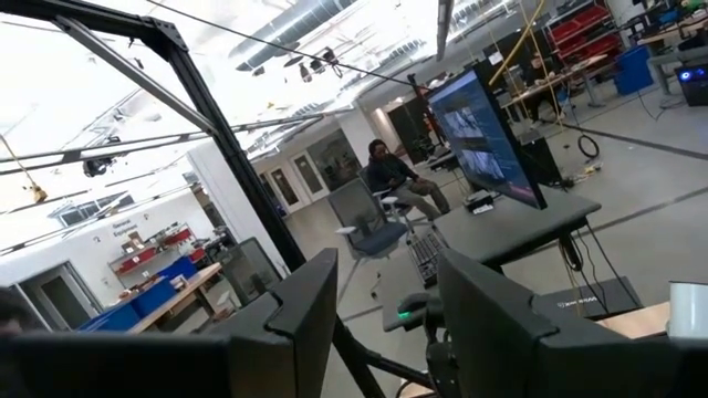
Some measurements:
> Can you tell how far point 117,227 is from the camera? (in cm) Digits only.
475.2
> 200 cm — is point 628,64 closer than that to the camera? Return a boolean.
false
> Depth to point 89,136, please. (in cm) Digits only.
392.3
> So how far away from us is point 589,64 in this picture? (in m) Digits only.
5.072
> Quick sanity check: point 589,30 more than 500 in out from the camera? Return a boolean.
false
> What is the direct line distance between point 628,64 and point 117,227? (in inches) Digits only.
288.7
